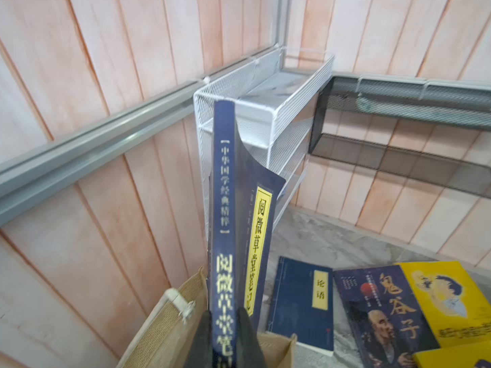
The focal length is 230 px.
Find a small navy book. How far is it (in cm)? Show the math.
Position in the image: (303, 292)
Opposite edges: (299, 343), (313, 265)
Span in the image = √((313 − 299)² + (343 − 265)²) = 79 px
Physical span ≈ 17.5 cm
Distance = focal length × physical span / span in the image = 230 × 17.5 / 79 = 50.9 cm
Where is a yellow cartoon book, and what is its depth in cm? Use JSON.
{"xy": [463, 319], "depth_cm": 45.6}
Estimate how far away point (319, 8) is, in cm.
46.5
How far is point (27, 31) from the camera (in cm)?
19.7
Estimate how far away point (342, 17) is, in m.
0.456
